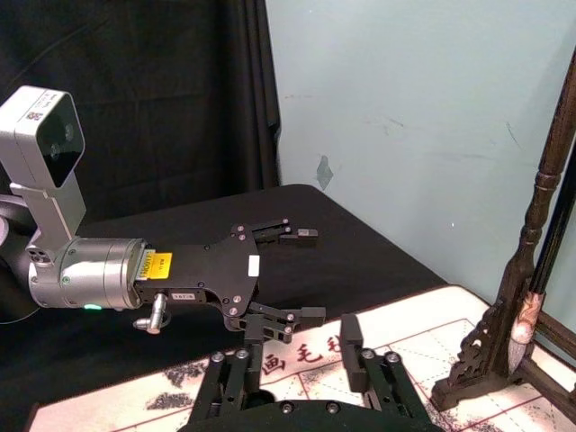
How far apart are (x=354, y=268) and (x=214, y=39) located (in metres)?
0.637

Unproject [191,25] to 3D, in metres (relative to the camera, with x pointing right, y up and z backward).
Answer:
(-0.210, 0.424, -0.782)

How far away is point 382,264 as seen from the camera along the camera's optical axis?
50.1cm

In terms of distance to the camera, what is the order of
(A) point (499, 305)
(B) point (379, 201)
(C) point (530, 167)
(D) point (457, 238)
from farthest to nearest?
(B) point (379, 201)
(D) point (457, 238)
(C) point (530, 167)
(A) point (499, 305)

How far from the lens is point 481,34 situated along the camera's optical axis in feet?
1.164

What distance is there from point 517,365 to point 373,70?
16.43 inches

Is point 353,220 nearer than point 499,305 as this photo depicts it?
No

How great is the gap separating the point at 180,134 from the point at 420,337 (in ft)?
2.291

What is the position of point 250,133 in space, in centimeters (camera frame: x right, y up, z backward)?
(-8.5, 20.0, -85.7)

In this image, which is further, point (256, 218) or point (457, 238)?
point (256, 218)

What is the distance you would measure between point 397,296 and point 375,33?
1.189 ft

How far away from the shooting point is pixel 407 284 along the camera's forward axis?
17.94 inches

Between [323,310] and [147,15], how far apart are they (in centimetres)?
74.9

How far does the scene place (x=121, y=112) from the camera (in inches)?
30.30

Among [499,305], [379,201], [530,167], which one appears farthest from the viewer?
[379,201]

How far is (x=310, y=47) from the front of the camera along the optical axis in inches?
26.22

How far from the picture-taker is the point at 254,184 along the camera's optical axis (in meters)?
0.908

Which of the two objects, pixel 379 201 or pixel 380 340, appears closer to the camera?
pixel 380 340

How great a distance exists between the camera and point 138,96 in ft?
2.543

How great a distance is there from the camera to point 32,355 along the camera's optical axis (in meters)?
0.388

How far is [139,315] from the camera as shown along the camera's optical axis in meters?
0.432

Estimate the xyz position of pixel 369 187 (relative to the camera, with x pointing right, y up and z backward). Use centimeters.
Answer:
(13.9, 4.8, -58.9)

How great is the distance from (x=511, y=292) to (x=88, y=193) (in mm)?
815
